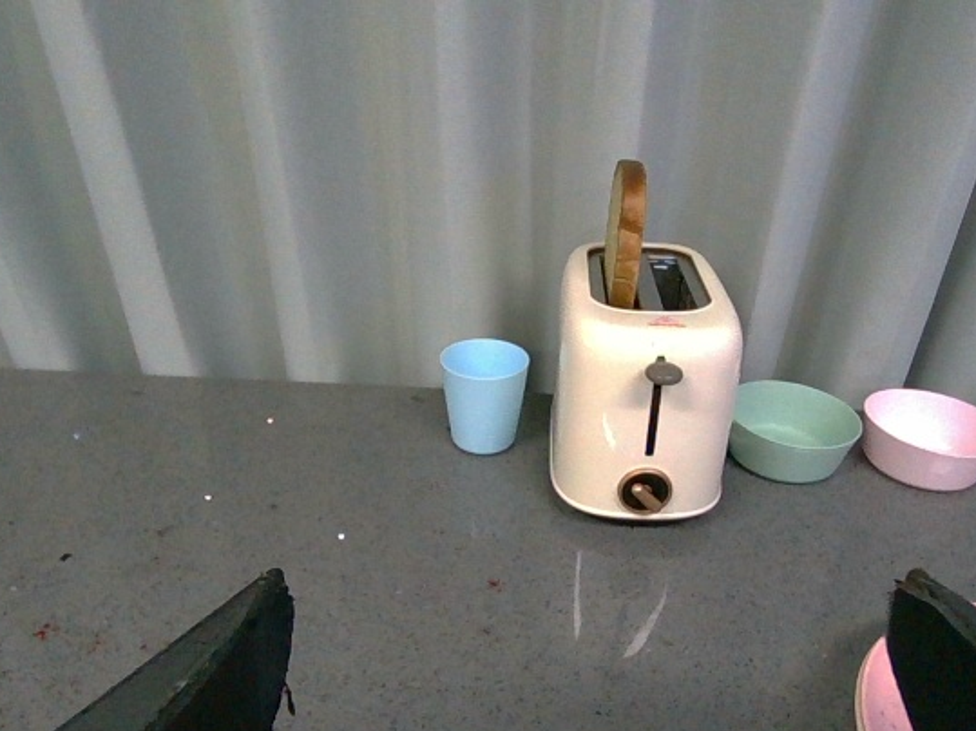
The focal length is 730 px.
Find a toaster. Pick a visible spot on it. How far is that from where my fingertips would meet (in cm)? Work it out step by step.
Where the fingertips would meet: pixel (586, 597), depth ≈ 10.2 cm
Toaster: pixel (650, 371), depth ≈ 46.7 cm
Forward = object depth − fingertip depth = 46.7 − 10.2 = 36.5 cm
Right of the fingertips ≈ 7.4 cm
Down from the fingertips ≈ -6.9 cm
Total distance = √(forward² + right² + down²) = √(36.5² + 7.4² + (-6.9)²) = 37.9 cm
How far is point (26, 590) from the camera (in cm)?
49.3
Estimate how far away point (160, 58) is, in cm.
63.1
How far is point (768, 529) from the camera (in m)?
0.577
